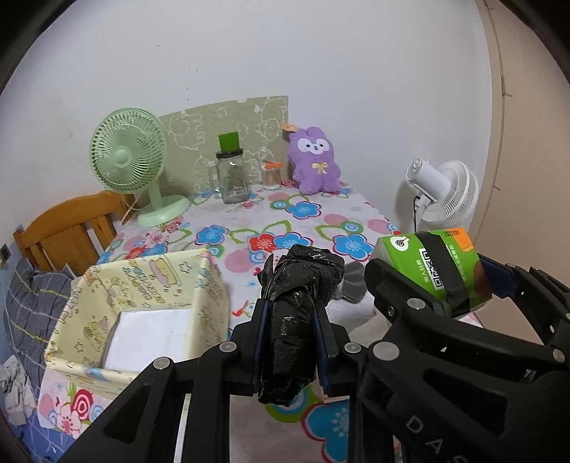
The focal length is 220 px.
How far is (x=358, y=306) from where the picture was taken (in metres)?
0.276

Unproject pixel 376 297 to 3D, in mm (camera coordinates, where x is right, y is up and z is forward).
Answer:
(40, -22, 90)

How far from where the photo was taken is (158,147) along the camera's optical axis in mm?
395

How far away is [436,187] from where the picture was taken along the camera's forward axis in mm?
602

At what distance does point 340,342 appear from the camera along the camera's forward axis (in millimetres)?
77

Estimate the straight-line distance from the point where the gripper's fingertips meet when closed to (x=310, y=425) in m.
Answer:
0.138

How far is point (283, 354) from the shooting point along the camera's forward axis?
81mm

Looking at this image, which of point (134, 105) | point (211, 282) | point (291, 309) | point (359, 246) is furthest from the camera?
point (134, 105)

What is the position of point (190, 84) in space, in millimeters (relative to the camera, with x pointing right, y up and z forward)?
(-286, 487, 466)

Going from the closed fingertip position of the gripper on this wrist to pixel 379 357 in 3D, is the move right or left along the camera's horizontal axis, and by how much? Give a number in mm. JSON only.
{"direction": "right", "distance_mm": 24}

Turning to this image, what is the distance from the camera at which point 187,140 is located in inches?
22.38

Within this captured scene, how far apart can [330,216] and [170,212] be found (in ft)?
1.360

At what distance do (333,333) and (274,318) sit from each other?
1.13 inches

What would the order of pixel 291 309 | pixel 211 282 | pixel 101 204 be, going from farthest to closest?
pixel 101 204 > pixel 211 282 > pixel 291 309

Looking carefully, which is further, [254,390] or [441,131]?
[441,131]

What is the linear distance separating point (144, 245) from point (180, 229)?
9.9 cm

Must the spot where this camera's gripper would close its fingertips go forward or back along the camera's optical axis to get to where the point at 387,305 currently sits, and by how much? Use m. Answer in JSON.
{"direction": "back", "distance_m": 0.048}

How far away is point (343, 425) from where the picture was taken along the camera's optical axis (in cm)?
15.4

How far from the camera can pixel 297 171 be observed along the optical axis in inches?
23.01

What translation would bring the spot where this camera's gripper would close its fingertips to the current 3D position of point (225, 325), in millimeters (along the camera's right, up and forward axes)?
(-71, -55, 108)

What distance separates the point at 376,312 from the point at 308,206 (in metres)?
0.329

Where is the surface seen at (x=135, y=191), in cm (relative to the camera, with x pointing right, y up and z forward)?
(-37.7, 14.3, 43.7)

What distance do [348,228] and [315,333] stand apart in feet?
1.225

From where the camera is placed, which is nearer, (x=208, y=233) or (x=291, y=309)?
(x=291, y=309)

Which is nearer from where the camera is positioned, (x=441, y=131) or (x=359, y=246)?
(x=359, y=246)

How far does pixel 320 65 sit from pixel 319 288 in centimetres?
71.0

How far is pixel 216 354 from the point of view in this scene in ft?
0.220
